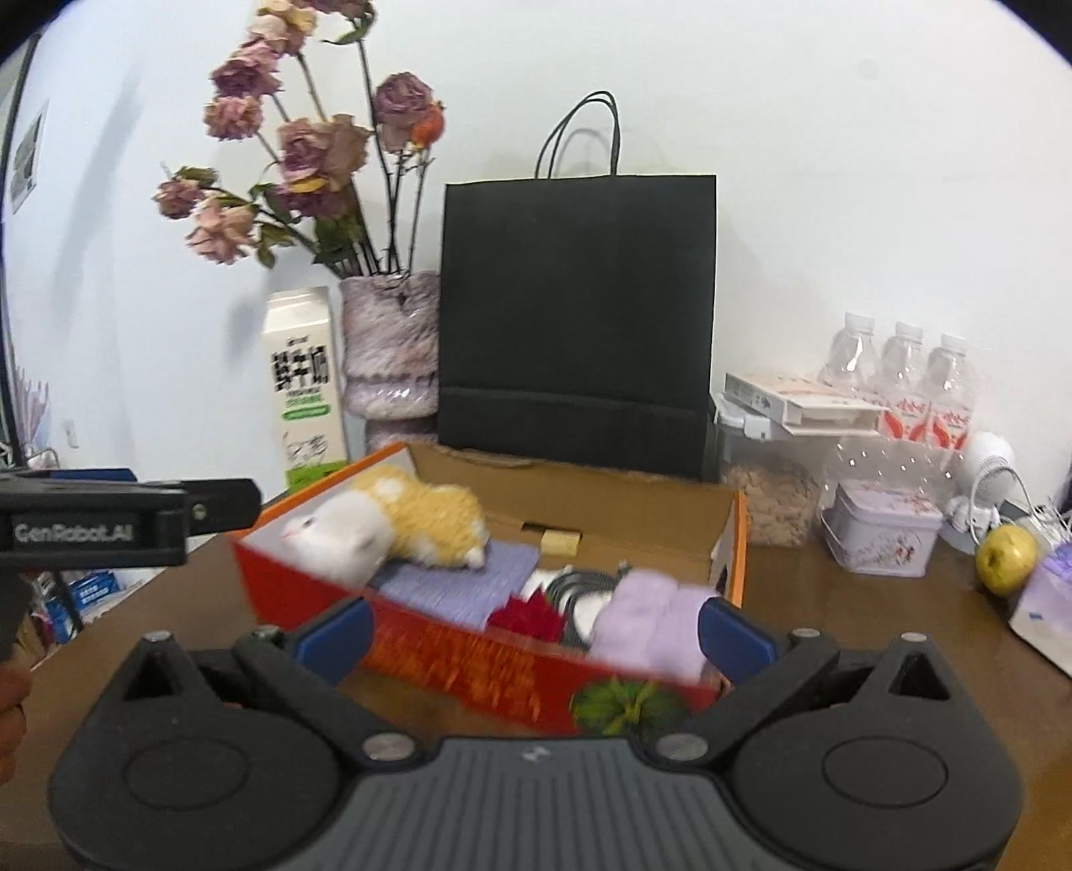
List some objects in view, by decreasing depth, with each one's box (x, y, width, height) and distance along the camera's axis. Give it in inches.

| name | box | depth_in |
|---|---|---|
| marbled flower vase | [340, 271, 100, 177] | 17.4 |
| milk carton | [263, 287, 85, 205] | 17.3 |
| clear plastic bottle | [817, 312, 61, 89] | 16.6 |
| clear plastic bottle | [872, 322, 58, 120] | 16.4 |
| clear plastic food container | [716, 395, 122, 152] | 16.1 |
| black paper bag | [439, 176, 277, 302] | 16.1 |
| red cardboard box | [232, 444, 514, 290] | 16.0 |
| clear plastic bottle | [924, 334, 52, 116] | 15.1 |
| white tin box | [822, 480, 121, 98] | 14.5 |
| black coiled cable | [544, 563, 85, 88] | 12.6 |
| yellow white plush toy | [282, 464, 207, 125] | 12.1 |
| purple cloth | [370, 540, 169, 90] | 12.1 |
| red cloth | [486, 590, 80, 53] | 10.4 |
| purple cloth | [589, 570, 125, 113] | 8.7 |

